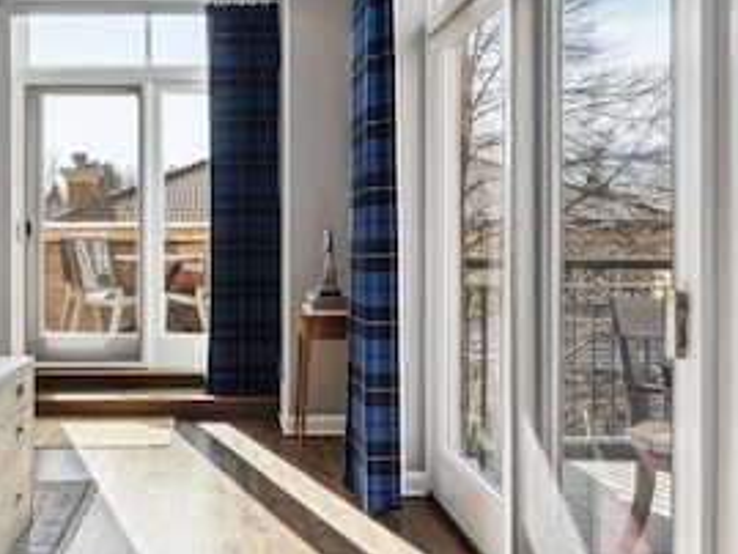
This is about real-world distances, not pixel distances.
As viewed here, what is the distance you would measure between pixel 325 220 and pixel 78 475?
6.29 ft

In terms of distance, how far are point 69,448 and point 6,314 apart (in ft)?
4.65

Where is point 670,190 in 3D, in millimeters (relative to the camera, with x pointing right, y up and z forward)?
(600, 181, 1805)

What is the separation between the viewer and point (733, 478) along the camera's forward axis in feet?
5.24

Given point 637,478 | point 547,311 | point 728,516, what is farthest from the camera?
point 547,311

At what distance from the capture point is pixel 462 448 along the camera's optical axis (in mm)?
3372

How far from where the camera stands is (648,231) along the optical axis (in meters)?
1.91

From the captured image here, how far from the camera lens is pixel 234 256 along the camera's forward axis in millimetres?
5224

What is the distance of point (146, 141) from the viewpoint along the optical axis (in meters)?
5.34

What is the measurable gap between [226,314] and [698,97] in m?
3.96

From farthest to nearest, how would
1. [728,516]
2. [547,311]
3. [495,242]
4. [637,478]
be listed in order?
[495,242]
[547,311]
[637,478]
[728,516]

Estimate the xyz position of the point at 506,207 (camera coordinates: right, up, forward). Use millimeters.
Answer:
(394, 216, 2583)

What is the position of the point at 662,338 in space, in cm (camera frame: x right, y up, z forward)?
(59, -12, 184)

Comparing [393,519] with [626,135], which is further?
[393,519]

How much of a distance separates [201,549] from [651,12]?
2223 millimetres

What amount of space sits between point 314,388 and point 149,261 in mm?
1520

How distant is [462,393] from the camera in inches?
134

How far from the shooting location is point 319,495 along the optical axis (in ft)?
11.9

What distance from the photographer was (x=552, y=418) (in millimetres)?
2378

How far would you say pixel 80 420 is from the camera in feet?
15.7

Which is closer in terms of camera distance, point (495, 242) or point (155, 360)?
point (495, 242)

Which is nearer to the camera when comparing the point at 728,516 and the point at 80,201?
the point at 728,516

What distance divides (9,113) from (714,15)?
4646 mm
